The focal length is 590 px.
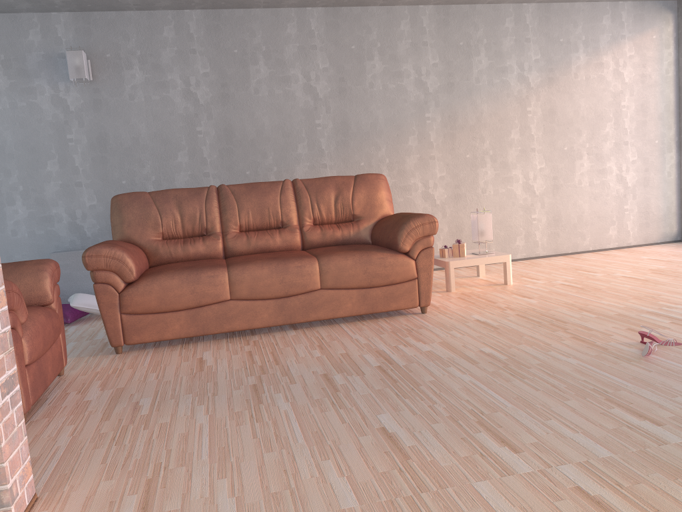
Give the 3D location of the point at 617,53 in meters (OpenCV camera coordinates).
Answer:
(2.77, -2.03, 5.92)

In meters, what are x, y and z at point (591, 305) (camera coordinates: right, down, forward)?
(1.59, 0.31, 3.75)

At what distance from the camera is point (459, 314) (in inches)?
149

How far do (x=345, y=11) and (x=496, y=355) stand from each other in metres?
3.69

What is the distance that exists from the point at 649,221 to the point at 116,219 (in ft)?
17.1

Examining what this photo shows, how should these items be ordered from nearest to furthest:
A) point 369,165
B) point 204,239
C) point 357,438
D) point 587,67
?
point 357,438
point 204,239
point 369,165
point 587,67

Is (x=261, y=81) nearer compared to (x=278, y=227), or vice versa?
(x=278, y=227)

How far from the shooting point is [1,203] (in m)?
4.85

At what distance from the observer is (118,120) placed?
16.3ft

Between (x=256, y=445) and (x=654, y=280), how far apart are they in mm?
3509

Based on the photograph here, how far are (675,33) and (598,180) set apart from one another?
1.71m

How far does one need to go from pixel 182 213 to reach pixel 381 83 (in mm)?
2344

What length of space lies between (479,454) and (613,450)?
0.41m

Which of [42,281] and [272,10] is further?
[272,10]

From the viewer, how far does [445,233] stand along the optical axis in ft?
18.7

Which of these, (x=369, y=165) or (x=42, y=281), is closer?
(x=42, y=281)

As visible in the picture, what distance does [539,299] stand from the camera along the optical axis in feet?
13.2

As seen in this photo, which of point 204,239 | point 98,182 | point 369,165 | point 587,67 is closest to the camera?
point 204,239

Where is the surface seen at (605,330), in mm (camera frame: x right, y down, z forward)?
(1406, 395, 3144)

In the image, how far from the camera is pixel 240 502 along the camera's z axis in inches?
66.6

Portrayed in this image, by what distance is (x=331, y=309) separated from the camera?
147 inches

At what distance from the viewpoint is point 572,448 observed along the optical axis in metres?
1.85

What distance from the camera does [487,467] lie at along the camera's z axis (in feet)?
5.83
